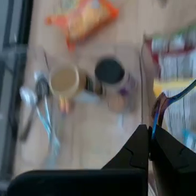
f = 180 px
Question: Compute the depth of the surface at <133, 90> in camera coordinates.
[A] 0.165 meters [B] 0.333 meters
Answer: B

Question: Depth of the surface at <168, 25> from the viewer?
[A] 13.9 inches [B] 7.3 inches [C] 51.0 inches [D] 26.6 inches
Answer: A

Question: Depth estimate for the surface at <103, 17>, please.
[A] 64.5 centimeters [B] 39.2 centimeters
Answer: B

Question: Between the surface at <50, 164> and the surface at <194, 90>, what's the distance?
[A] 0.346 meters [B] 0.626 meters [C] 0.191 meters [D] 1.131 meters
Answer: A

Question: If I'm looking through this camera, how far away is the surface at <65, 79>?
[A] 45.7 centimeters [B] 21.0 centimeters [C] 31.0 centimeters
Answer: C

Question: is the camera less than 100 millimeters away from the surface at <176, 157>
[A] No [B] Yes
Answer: B

